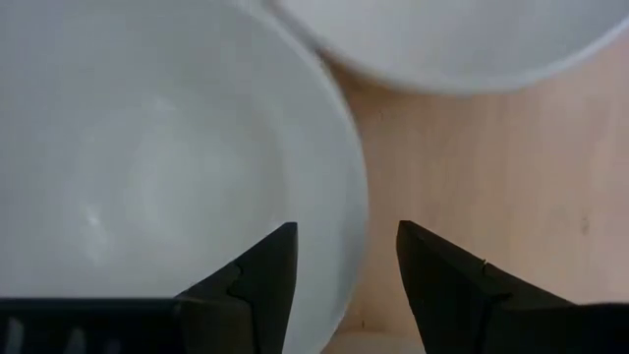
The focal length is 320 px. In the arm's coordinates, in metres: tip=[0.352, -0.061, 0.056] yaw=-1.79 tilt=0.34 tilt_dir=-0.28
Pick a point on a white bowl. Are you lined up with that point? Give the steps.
White bowl: pixel (180, 144)
Where the gripper would land: (346, 235)
Error right in the picture ≈ -0.078 m
Error up in the picture ≈ 0.038 m
Picture right, in the arm's axes = (cos(yaw), sin(yaw)) = (cos(-1.79), sin(-1.79)) = (-0.217, -0.976)
Picture up, in the arm's axes = (-sin(yaw), cos(yaw)) = (0.976, -0.217)
Move = error right × picture right + error up × picture up = -0.078 × (-0.217, -0.976) + 0.038 × (0.976, -0.217) = (0.054, 0.068) m
Target = tip + move = (0.352, -0.061) + (0.054, 0.068) = (0.406, 0.007) m
Length of the move = √(0.054² + 0.068²) = 0.087 m
Lined up (within 0.02 m)? 0.087 ≥ 0.02, so no
